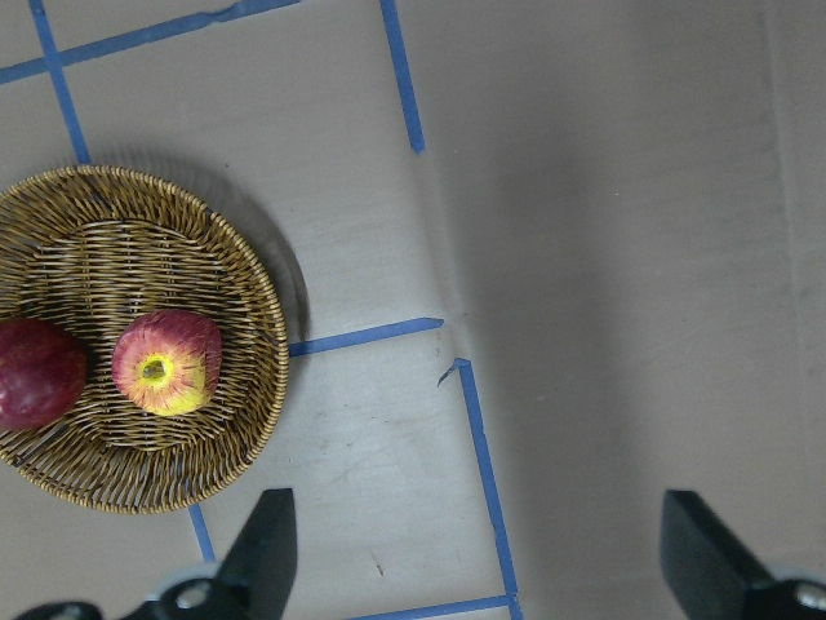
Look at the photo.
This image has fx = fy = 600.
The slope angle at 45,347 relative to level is 73 deg.
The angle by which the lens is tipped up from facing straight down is 14 deg.
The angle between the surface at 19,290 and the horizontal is 19 deg.
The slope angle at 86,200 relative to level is 44 deg.
